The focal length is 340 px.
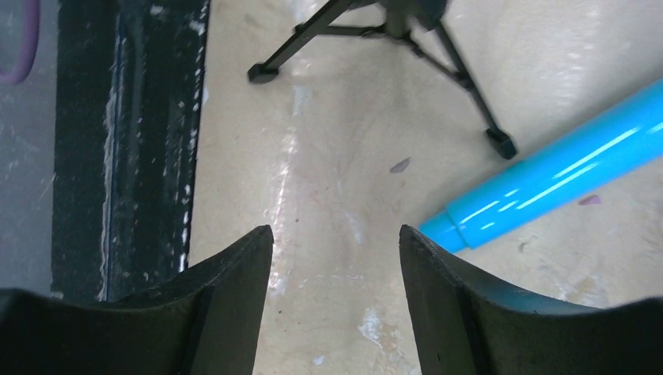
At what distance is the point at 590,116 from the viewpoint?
19.3 cm

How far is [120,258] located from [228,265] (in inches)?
8.41

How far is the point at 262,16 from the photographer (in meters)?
0.22

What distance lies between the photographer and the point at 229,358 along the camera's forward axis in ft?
0.30

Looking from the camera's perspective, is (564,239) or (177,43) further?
(177,43)

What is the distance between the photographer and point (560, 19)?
0.621ft

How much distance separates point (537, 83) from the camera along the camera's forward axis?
0.642 ft

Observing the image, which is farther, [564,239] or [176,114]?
[176,114]

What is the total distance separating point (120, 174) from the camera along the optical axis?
247 mm

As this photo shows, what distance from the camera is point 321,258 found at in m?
0.23

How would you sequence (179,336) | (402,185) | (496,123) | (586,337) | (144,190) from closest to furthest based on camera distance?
(586,337)
(179,336)
(496,123)
(402,185)
(144,190)

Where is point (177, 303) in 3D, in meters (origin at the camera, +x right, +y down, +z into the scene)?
(-0.032, 0.022, 0.066)

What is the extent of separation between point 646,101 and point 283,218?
8.34 inches

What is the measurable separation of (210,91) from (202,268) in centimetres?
17.1

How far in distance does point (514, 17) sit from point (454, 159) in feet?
0.29

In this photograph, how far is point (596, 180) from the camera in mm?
174

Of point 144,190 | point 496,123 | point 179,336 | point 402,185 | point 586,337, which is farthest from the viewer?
point 144,190

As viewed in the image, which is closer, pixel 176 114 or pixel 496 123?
pixel 496 123

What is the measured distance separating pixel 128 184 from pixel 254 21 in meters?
0.15

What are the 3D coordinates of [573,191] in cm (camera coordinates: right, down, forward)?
(12.4, 0.0, 17.7)

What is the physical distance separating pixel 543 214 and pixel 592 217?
1.59 inches

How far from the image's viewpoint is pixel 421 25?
0.432ft

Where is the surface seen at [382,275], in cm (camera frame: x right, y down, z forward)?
(3.0, 5.6, 22.7)
